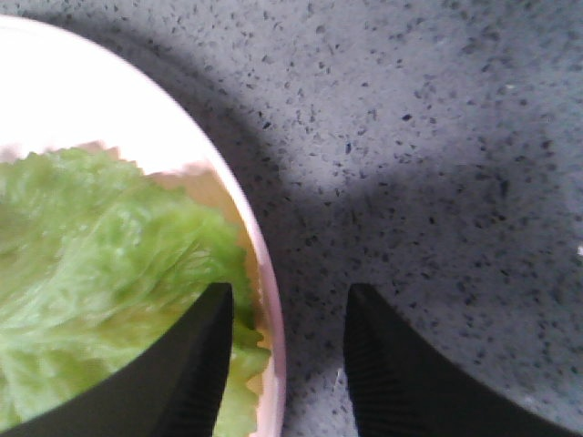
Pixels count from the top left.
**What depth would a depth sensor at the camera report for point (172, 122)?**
12.8 cm

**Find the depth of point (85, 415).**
6.2 cm

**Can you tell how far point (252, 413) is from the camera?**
12.6 cm

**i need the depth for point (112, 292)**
12.6 cm

